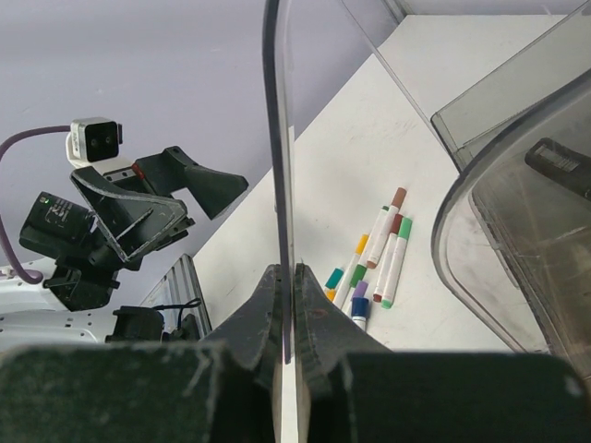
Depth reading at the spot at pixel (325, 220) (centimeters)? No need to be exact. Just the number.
65
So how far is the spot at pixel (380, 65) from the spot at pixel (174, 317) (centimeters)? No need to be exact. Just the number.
65
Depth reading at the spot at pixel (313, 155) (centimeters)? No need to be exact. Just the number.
79
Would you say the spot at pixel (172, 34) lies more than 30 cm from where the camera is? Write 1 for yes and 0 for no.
1
